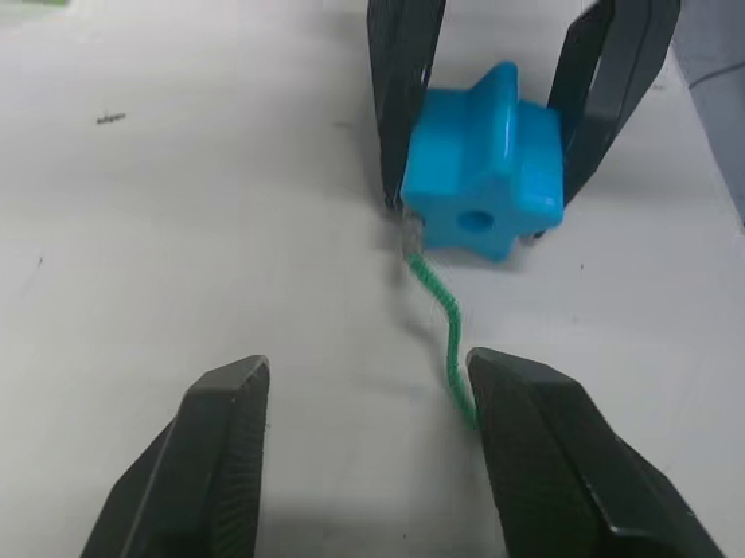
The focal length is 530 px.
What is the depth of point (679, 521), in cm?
6.0
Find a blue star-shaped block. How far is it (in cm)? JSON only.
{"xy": [482, 178], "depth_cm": 10.3}
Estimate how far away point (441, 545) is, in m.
0.10
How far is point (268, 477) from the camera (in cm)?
10.1
